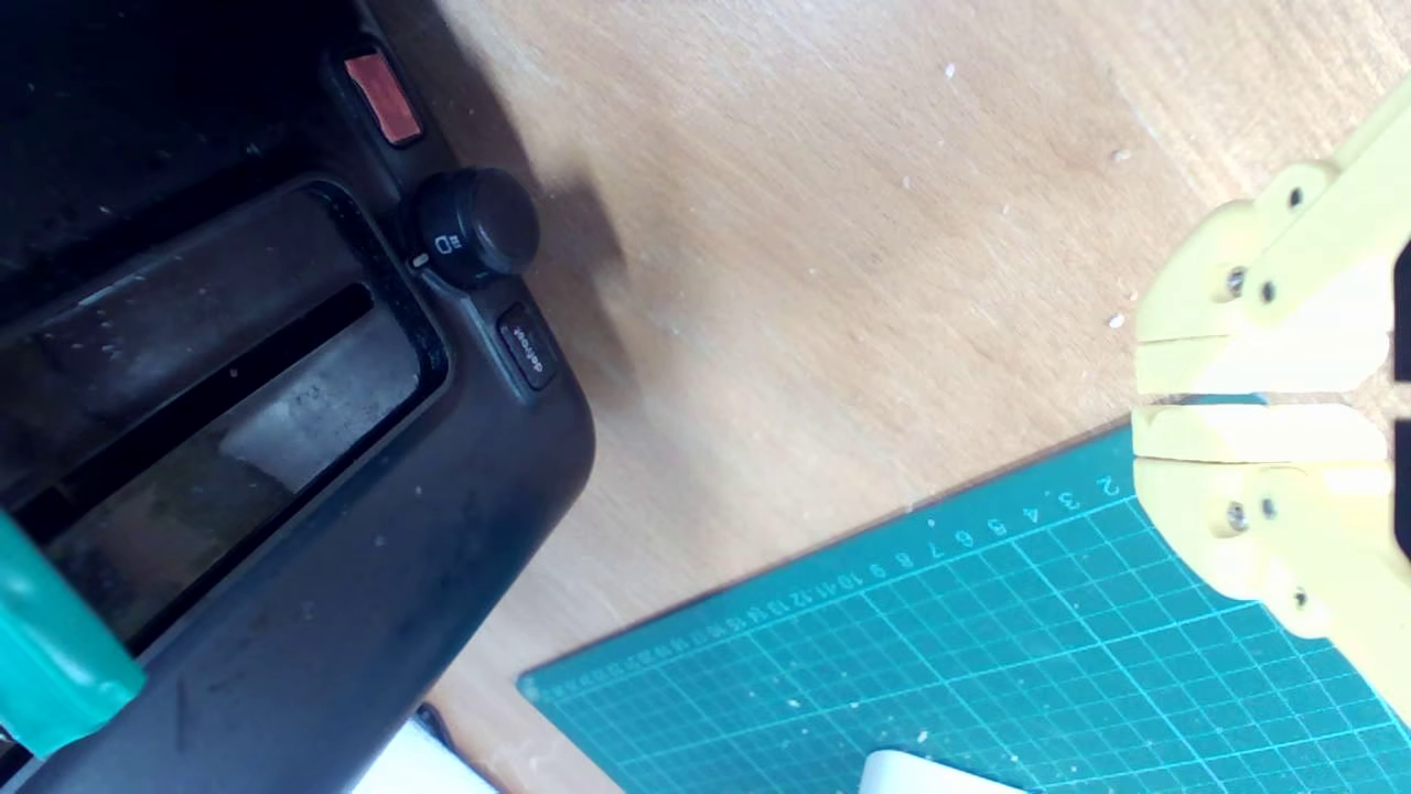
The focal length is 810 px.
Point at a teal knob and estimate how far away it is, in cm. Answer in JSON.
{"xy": [54, 651], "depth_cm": 13.9}
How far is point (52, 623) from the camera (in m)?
0.139
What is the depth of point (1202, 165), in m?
0.225
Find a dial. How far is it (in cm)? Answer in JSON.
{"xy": [477, 227], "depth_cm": 25.3}
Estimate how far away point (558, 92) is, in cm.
29.4
